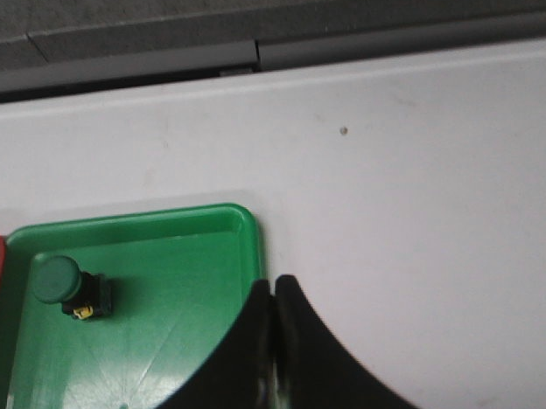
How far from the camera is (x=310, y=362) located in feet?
0.243

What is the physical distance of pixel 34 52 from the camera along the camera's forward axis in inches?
17.69

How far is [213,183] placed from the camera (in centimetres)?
45.5

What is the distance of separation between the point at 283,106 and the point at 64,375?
0.345m

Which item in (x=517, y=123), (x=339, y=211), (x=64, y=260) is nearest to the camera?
(x=64, y=260)

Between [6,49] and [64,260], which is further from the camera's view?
[6,49]

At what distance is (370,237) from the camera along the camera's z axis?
420mm

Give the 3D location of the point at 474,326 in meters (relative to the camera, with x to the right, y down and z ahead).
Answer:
(0.174, 0.105, 0.379)

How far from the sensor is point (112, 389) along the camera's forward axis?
378 millimetres

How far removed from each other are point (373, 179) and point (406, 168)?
0.037 m

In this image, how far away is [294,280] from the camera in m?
0.110

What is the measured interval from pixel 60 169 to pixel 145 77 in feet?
0.483

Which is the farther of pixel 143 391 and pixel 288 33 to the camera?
pixel 288 33

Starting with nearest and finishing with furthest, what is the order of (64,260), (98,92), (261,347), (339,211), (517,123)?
(261,347) < (64,260) < (339,211) < (517,123) < (98,92)

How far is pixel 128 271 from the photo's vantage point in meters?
0.423

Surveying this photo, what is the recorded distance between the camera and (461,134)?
1.513 ft

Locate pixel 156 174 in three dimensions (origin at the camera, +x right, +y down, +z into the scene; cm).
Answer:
(-12.6, -3.3, 46.5)

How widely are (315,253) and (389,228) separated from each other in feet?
0.254

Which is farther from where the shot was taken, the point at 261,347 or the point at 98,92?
the point at 98,92

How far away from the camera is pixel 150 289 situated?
41.4 cm

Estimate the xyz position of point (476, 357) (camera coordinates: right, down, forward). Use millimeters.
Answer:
(170, 127, 368)

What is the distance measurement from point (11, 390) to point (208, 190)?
0.814 ft
